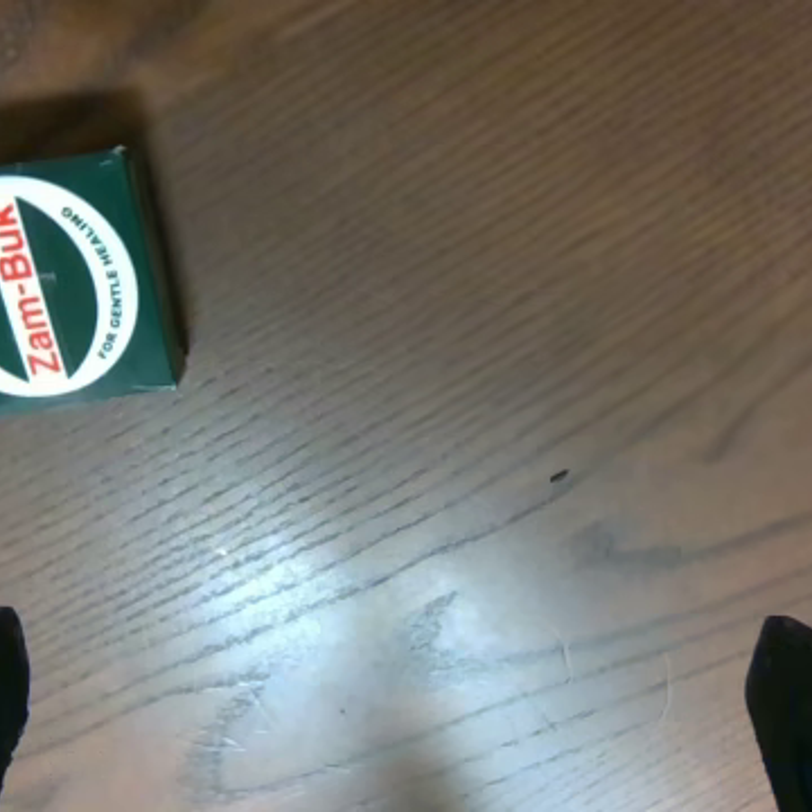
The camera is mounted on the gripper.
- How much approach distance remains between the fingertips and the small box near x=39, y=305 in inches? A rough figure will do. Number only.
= 4
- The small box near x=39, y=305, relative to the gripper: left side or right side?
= left
